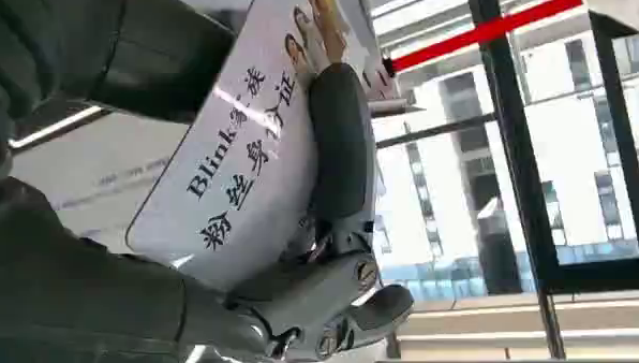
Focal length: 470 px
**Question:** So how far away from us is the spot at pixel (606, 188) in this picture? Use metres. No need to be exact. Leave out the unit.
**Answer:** 2.92

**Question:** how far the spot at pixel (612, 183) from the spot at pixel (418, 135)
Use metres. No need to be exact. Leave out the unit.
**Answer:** 1.36

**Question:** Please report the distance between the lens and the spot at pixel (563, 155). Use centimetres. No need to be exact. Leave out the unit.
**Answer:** 302

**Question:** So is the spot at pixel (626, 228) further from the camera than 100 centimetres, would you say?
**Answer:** Yes

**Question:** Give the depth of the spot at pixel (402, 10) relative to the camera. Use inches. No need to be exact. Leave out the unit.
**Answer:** 144

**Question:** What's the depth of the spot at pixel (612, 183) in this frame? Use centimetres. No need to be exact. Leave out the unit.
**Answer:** 290

